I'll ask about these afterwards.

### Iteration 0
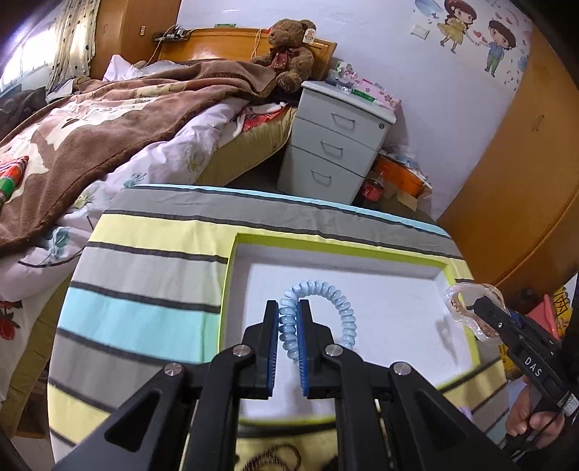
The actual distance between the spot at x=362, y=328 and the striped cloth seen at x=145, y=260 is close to 220 mm.
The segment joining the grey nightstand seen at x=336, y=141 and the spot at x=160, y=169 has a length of 717 mm.
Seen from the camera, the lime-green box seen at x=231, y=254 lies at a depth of 181 mm.

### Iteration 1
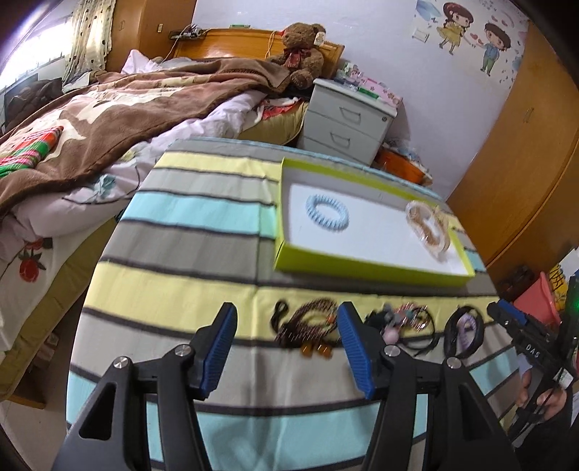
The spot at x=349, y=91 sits 778 mm from the camera.

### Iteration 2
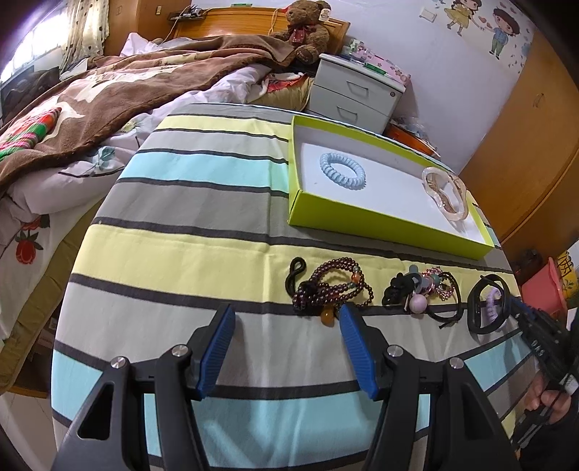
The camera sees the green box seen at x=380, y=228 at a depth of 171 mm.

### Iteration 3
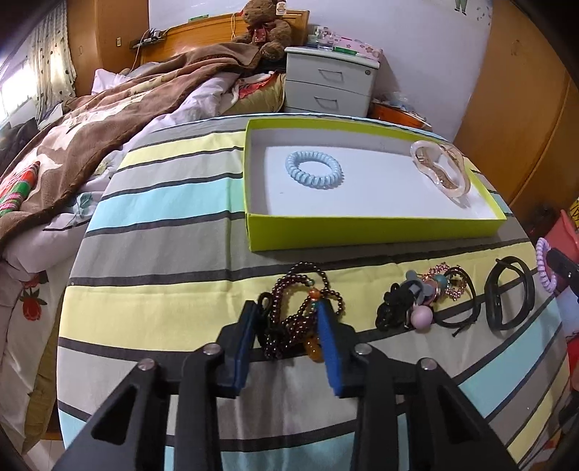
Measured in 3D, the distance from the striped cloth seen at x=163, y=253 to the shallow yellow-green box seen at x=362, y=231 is 139 mm.
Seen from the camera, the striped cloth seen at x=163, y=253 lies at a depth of 143 mm.
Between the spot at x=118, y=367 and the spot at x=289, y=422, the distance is 106 mm.
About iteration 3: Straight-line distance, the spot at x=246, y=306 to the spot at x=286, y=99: 1042 mm.
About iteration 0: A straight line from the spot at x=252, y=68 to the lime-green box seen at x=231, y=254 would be 1010 mm long.
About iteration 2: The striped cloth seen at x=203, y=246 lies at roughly 146 mm from the camera.
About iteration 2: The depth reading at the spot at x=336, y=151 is 258 mm.
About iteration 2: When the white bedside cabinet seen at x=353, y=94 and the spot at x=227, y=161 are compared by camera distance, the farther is the white bedside cabinet seen at x=353, y=94.
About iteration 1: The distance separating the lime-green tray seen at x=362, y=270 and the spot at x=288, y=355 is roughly 100 mm.
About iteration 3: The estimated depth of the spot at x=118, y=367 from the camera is 94 mm.
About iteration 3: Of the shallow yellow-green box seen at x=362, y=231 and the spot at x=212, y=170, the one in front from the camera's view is the shallow yellow-green box seen at x=362, y=231.
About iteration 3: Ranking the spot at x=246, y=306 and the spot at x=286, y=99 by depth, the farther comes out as the spot at x=286, y=99.
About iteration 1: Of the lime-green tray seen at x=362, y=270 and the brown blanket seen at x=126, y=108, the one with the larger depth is the brown blanket.
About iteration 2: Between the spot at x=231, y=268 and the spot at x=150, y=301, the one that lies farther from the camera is the spot at x=231, y=268.
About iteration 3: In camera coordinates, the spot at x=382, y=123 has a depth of 313 mm.
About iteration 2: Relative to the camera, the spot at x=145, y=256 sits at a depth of 130 mm.
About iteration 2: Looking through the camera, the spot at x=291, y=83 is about 774 mm away.
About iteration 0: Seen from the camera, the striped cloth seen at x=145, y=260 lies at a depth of 185 mm.
